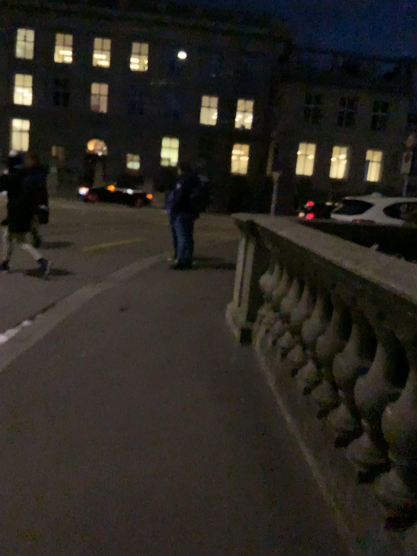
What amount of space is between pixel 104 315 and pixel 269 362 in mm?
1903

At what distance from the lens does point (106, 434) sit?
242cm

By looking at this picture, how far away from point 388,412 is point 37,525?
1380mm

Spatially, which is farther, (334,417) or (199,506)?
(334,417)

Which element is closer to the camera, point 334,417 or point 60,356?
point 334,417

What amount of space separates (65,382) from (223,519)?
4.98 ft

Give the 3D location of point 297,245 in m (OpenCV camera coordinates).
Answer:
(0.48, -0.14, 2.51)

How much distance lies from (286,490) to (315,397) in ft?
1.69

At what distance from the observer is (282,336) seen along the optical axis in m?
3.10

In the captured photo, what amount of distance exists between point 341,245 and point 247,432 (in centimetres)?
114

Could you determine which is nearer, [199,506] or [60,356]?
[199,506]

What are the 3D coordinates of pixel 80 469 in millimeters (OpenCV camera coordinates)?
(-581, 900, 2127)

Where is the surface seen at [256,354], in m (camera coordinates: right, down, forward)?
(0.38, 0.64, 3.66)

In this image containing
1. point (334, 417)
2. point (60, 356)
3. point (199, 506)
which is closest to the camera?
point (199, 506)

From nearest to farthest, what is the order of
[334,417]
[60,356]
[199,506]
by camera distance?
[199,506]
[334,417]
[60,356]

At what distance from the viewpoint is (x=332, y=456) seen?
6.80ft

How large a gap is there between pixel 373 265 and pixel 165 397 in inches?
63.3

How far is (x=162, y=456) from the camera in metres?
2.27

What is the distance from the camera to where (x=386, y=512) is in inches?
64.0

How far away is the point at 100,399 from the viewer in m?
2.79

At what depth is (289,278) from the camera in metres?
3.08

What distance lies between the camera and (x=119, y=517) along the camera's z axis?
185 cm

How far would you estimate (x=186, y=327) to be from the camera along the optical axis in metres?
4.29
